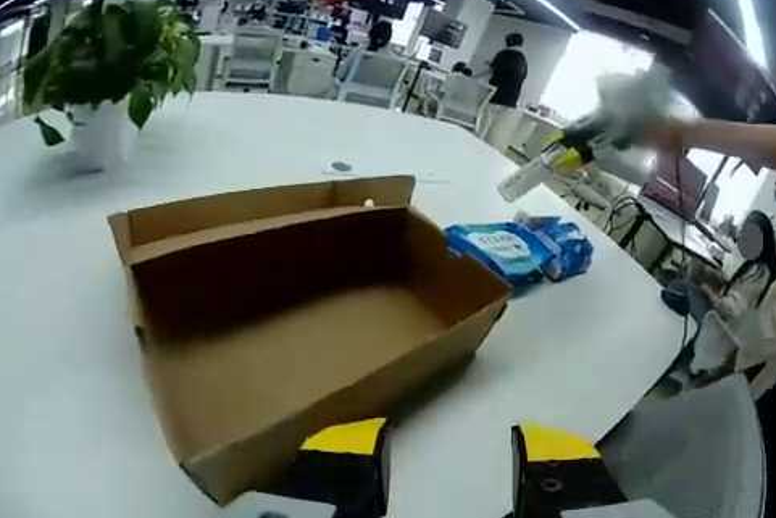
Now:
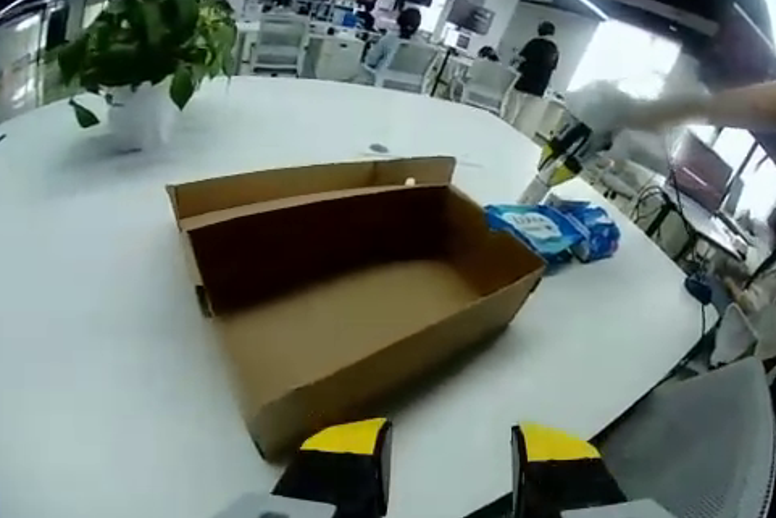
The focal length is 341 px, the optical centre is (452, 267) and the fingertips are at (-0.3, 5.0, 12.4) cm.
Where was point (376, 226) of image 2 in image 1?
[331, 253]
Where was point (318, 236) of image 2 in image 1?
[268, 266]
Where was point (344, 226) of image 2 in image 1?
[295, 254]
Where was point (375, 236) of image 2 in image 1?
[329, 263]
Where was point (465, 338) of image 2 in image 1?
[425, 372]
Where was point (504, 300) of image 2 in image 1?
[468, 330]
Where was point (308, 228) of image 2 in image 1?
[256, 258]
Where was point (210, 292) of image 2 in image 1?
[150, 333]
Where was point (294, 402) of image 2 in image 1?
[238, 453]
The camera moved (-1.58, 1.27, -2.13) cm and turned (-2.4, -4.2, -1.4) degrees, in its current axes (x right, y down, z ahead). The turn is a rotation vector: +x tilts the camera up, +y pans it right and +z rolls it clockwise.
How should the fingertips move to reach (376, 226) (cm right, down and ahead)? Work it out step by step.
Match in image 1: (331, 253)
Lens distortion: too large to triangulate
Depth by eye ≈ 35.1 cm
Right of the camera ≈ -8.0 cm
Down from the camera ≈ -4.3 cm
Offset = (right, down, depth) - fingertips = (-8.0, -4.3, 35.1) - (-0.3, 5.0, 12.4) = (-7.7, -9.3, 22.7) cm
Is that point where the fingertips would close? no
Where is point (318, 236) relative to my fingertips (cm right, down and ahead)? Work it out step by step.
Match in image 1: (268, 266)
Lens distortion: too large to triangulate
Depth by eye ≈ 30.6 cm
Right of the camera ≈ -12.7 cm
Down from the camera ≈ -2.9 cm
Offset = (right, down, depth) - fingertips = (-12.7, -2.9, 30.6) - (-0.3, 5.0, 12.4) = (-12.4, -7.9, 18.2) cm
Is that point where the fingertips would close? no
